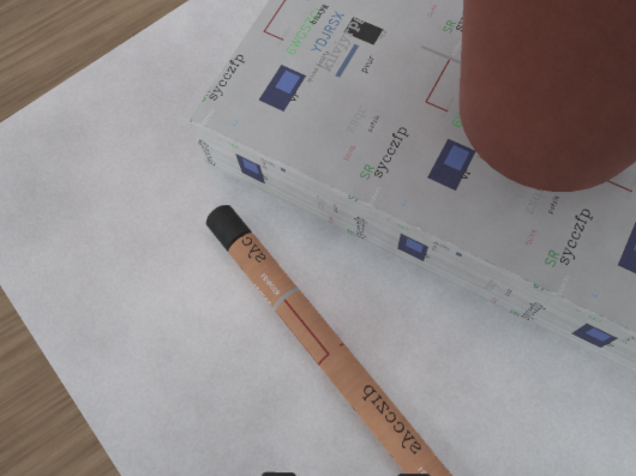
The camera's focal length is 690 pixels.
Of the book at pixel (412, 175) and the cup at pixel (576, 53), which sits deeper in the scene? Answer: The book
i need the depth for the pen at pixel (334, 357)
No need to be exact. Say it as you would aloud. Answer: Nineteen centimetres
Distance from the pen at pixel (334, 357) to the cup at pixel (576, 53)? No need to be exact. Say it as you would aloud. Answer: Ten centimetres
